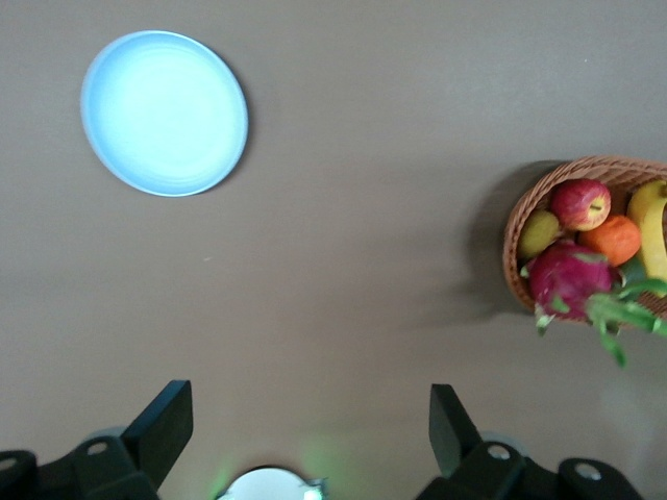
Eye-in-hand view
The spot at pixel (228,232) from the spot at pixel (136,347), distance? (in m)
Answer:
Around 0.236 m.
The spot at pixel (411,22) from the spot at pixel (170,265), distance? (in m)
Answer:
Around 0.468 m.
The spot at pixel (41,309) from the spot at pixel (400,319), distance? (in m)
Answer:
Around 0.539 m.
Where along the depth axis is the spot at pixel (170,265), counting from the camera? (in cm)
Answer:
58.5 cm.
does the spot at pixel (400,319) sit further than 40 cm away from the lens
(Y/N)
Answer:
Y
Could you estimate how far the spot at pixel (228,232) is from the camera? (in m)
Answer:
That's 0.579 m.
